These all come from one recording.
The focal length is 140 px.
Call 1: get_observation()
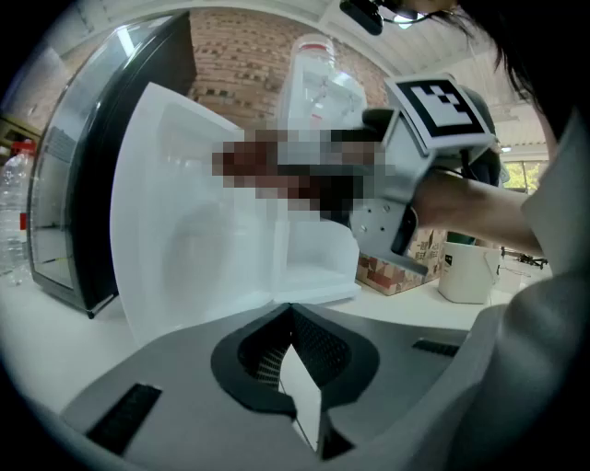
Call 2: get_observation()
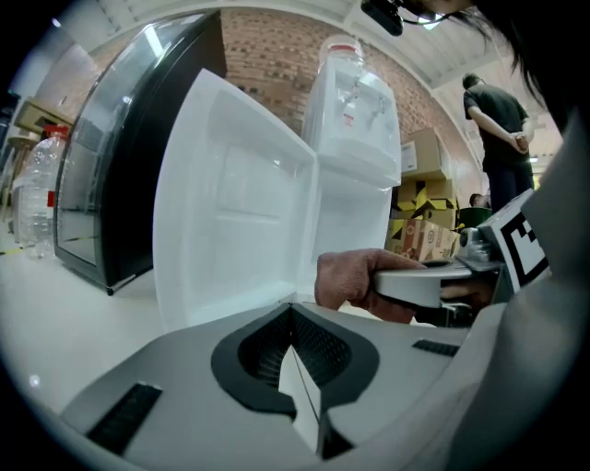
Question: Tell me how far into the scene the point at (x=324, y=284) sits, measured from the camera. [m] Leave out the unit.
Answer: 0.15

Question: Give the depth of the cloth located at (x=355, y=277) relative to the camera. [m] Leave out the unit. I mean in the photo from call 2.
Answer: 0.14

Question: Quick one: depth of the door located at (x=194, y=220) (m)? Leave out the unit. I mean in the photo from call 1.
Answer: 0.18

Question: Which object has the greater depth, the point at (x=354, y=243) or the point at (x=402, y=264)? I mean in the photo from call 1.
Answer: point at (x=354, y=243)

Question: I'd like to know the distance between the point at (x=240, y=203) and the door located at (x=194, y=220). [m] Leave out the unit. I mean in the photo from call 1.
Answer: 0.10

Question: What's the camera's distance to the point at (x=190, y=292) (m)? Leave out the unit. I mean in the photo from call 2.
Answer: 0.16

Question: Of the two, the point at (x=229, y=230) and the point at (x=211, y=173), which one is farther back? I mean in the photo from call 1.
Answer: point at (x=229, y=230)

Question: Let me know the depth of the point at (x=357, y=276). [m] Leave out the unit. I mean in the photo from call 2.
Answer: 0.14

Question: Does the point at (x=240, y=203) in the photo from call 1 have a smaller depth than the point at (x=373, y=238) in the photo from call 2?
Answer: yes

